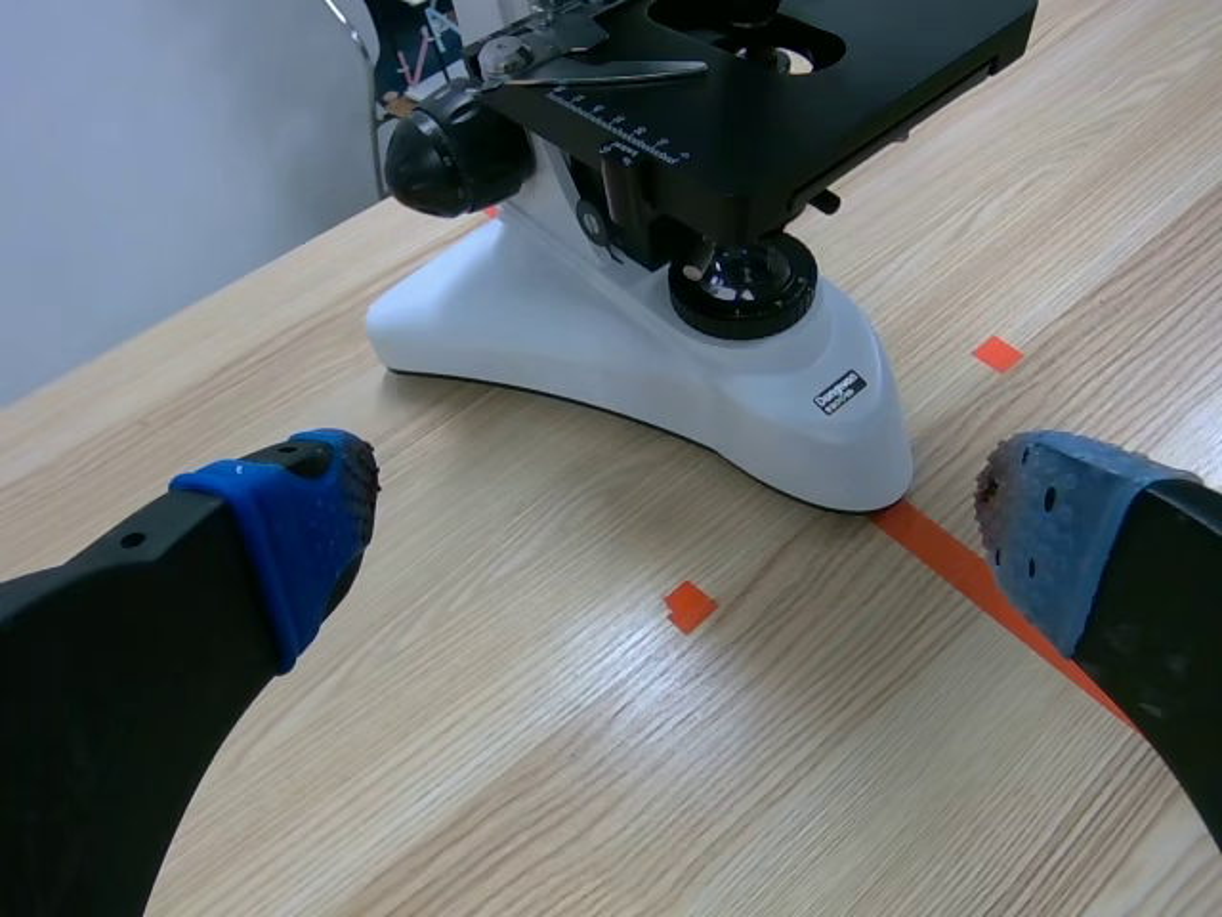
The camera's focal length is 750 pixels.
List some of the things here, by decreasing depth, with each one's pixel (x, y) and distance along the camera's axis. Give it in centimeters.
1. orange tape: [997, 354], 38.9 cm
2. orange tape: [690, 606], 32.9 cm
3. orange tape: [963, 568], 32.2 cm
4. white and black microscope: [648, 165], 21.9 cm

